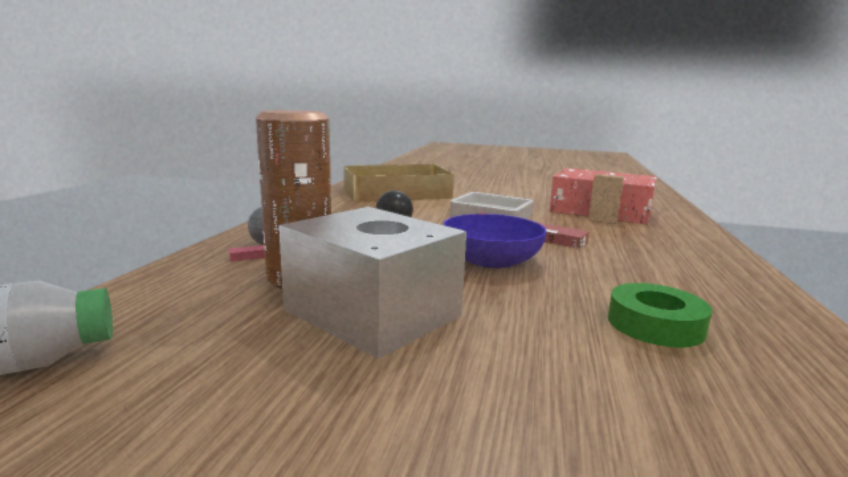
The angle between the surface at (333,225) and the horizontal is 0°.
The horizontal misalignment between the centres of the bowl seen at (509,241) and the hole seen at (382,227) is 15.3 centimeters.
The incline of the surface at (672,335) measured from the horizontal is 90°.
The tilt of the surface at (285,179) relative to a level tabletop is 90°.
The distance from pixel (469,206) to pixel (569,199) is 14.1 centimeters.
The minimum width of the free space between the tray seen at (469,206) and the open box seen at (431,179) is 4.8 centimeters.
